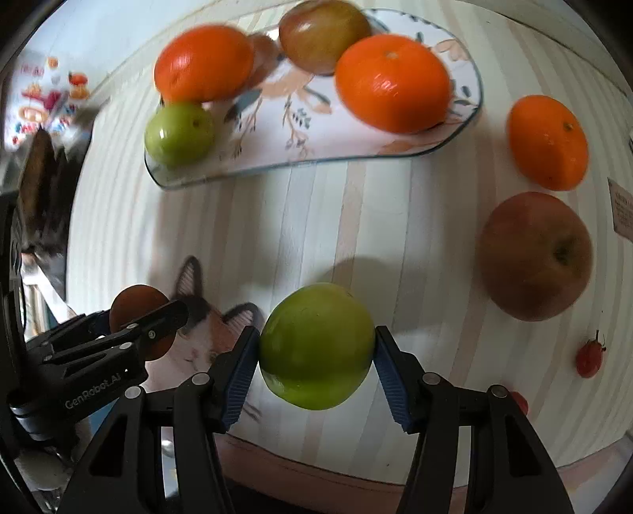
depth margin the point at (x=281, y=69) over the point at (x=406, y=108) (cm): 6.1
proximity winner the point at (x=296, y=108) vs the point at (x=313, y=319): point at (x=313, y=319)
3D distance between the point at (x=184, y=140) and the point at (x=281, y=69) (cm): 10.0
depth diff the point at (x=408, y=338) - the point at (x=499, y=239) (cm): 4.7
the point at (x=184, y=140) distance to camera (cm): 13.7
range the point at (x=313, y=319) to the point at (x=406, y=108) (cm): 10.6
